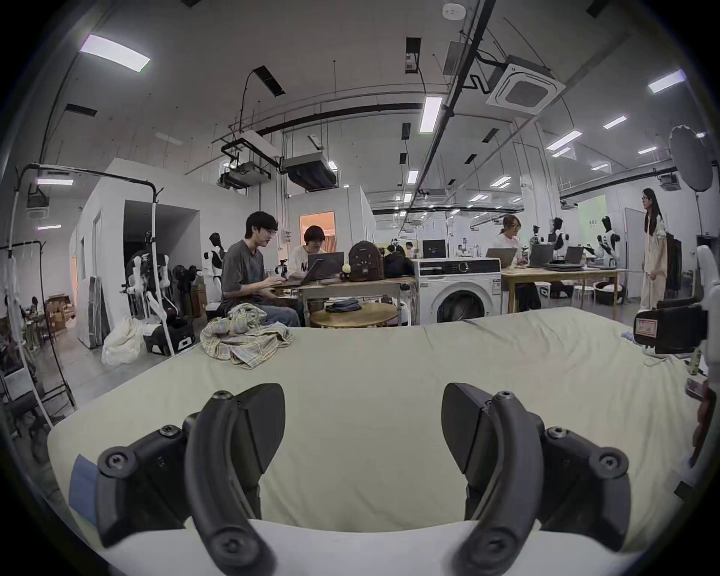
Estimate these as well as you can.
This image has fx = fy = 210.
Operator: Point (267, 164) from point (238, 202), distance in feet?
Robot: 4.4 ft
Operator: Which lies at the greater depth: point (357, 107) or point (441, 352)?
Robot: point (357, 107)
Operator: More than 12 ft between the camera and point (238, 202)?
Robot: yes
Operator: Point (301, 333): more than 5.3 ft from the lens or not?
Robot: no
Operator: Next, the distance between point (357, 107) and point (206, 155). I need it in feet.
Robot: 12.9 ft
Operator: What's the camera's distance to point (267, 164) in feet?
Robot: 16.3 ft
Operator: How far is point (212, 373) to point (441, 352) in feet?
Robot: 2.4 ft
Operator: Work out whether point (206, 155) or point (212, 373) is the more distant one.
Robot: point (206, 155)
